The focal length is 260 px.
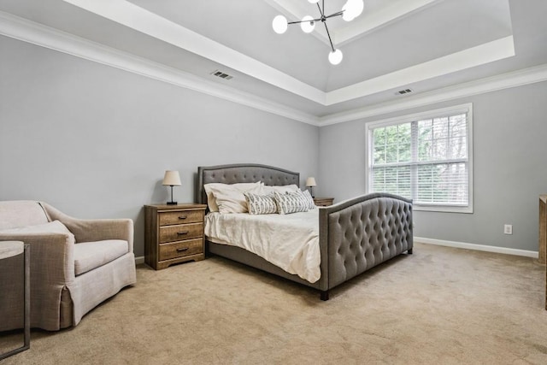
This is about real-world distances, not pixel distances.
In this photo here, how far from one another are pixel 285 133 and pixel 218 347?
4.11 m

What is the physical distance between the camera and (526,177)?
3533 mm

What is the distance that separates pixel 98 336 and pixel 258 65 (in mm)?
3532

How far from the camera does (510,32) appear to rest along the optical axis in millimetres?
3168

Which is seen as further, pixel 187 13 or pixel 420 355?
pixel 187 13

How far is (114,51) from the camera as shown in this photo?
9.95 feet

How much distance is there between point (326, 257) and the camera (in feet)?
7.01

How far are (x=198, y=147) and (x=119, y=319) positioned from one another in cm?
248

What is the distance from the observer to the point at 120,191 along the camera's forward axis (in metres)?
3.12

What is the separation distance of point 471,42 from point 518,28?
808 mm

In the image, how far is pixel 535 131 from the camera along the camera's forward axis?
11.4ft

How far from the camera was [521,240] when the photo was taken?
139 inches

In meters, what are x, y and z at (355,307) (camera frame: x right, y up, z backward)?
(0.64, -0.97, -2.06)

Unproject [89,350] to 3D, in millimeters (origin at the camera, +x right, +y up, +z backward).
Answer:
(-1051, -961, -1511)

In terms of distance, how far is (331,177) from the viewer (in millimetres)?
5613

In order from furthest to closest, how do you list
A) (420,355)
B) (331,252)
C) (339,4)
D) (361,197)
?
(339,4) → (361,197) → (331,252) → (420,355)

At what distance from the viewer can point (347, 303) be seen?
7.02 feet

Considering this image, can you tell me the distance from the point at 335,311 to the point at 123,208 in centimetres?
261

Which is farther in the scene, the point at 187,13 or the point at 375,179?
the point at 375,179

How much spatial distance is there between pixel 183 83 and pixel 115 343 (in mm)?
3141

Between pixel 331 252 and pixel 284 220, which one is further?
pixel 284 220

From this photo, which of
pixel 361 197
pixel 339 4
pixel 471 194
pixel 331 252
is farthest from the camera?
pixel 471 194

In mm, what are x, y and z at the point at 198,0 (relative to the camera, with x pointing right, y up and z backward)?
(-793, 1930, -2807)
